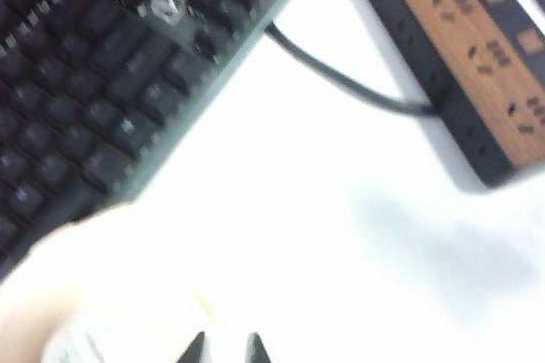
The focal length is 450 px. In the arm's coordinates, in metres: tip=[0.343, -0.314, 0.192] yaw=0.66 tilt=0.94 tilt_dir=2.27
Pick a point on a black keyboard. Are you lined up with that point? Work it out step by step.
Black keyboard: at (88, 53)
Going straight down, the gripper lands at: (267, 356)
Error right in the image: about -0.103 m
Error up in the image: about 0.155 m
Image right, in the arm's axes = (cos(yaw), sin(yaw)) = (cos(0.66), sin(0.66)) = (0.790, 0.613)
Image up, in the arm's axes = (-sin(yaw), cos(yaw)) = (-0.613, 0.790)
Move = error right * image right + error up * image up = -0.103 * (0.790, 0.613) + 0.155 * (-0.613, 0.790) = (-0.176, 0.059) m
New position = tip + move = (0.343, -0.314) + (-0.176, 0.059) = (0.167, -0.255) m
Length of the move = sqrt((-0.176)^2 + 0.059^2) = 0.186 m
Lined up (within 0.02 m)? 0.186 >= 0.02, so no
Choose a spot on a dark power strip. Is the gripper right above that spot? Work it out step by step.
Dark power strip: at (501, 88)
Going straight down, the gripper lands at: (267, 356)
Error right in the image: about 0.132 m
Error up in the image: about 0.143 m
Image right, in the arm's axes = (cos(yaw), sin(yaw)) = (cos(0.66), sin(0.66)) = (0.790, 0.613)
Image up, in the arm's axes = (-sin(yaw), cos(yaw)) = (-0.613, 0.790)
Move = error right * image right + error up * image up = 0.132 * (0.790, 0.613) + 0.143 * (-0.613, 0.790) = (0.017, 0.194) m
New position = tip + move = (0.343, -0.314) + (0.017, 0.194) = (0.360, -0.120) m
Length of the move = sqrt(0.017^2 + 0.194^2) = 0.195 m
Lined up (within 0.02 m)? 0.195 >= 0.02, so no
